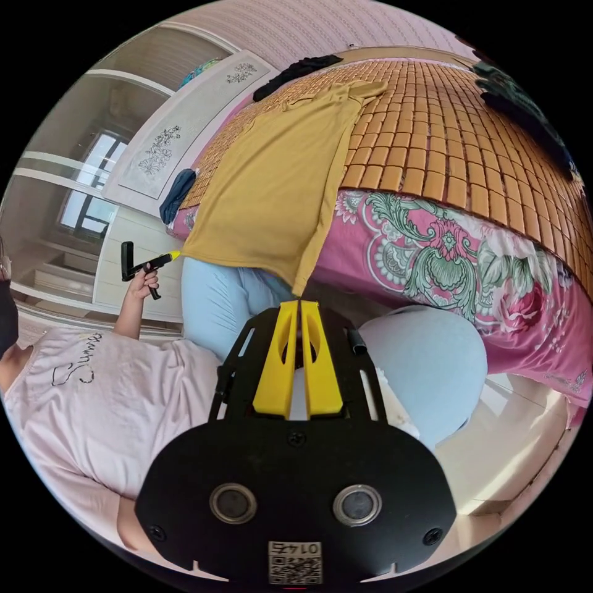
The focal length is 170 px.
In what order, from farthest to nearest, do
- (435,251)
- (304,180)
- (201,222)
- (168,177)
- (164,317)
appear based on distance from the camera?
(164,317) > (168,177) > (201,222) > (304,180) > (435,251)

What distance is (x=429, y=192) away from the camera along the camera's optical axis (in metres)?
0.122

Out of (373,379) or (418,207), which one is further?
(418,207)

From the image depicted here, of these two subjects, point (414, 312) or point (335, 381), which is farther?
point (414, 312)

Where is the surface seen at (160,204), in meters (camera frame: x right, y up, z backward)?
(-0.923, 0.654, -0.828)

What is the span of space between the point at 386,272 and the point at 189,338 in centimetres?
46.6

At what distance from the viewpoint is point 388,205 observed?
0.151 meters

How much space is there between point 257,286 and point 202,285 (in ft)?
0.511

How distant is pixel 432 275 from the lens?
0.137 m

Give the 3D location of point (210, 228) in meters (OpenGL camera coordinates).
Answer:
(-0.220, 0.187, -0.382)

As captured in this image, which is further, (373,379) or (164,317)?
(164,317)

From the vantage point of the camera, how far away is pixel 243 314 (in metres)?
0.446

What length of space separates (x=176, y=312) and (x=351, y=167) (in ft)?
5.409

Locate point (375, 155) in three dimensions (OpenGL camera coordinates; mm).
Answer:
(97, 184, -156)

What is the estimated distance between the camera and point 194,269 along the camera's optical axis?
1.361ft

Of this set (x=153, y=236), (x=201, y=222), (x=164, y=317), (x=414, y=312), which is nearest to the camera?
(x=414, y=312)

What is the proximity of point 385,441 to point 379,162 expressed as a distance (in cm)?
25.0

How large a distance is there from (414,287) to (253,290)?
1.357 feet

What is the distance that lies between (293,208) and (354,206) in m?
0.086

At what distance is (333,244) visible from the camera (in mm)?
196

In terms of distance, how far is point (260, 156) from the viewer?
1.000ft

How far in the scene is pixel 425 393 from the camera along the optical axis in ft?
0.334

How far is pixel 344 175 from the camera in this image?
7.02 inches
